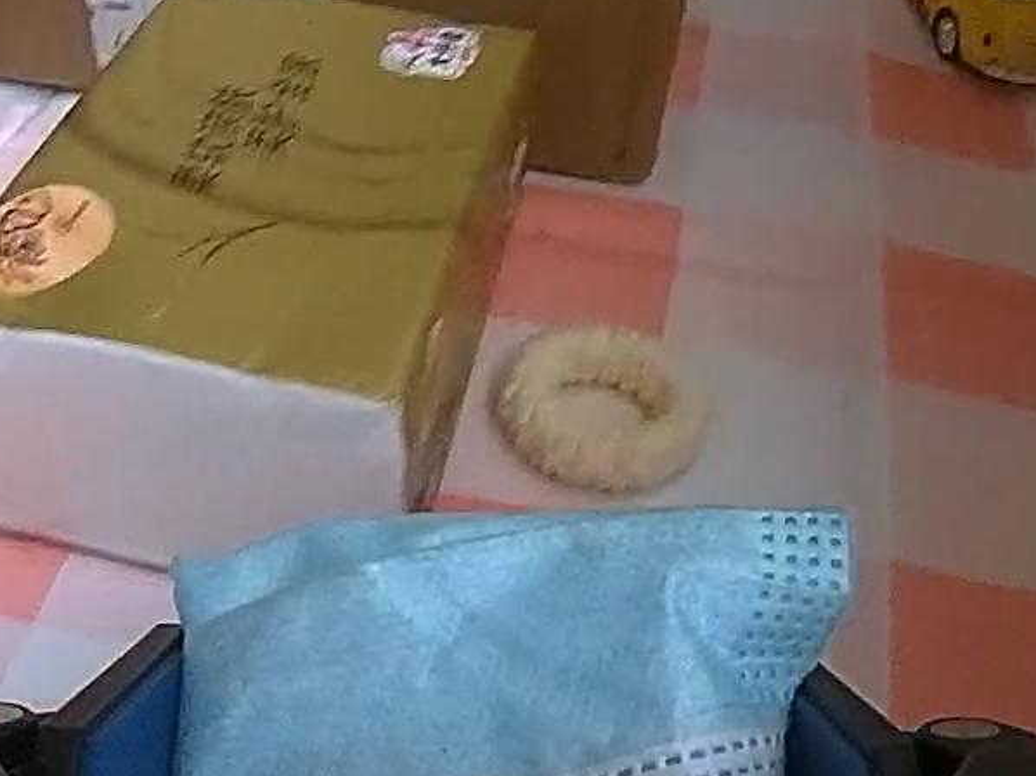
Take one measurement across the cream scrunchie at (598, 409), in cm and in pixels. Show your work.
Physical size ≈ 4.7 cm
Opposite edges: (493, 383), (700, 434)
Size in pixels = √((700 − 493)² + (434 − 383)²) = 213 px
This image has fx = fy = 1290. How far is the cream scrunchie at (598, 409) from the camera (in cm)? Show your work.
Depth = focal length × physical size / size in pixels = 1290 × 4.7 / 213 = 28.5 cm
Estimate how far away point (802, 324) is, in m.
0.317
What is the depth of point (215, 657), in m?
0.122
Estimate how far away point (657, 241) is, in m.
0.338
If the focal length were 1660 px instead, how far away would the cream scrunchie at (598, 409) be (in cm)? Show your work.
Depth = focal length × physical size / size in pixels = 1660 × 4.7 / 213 = 36.6 cm
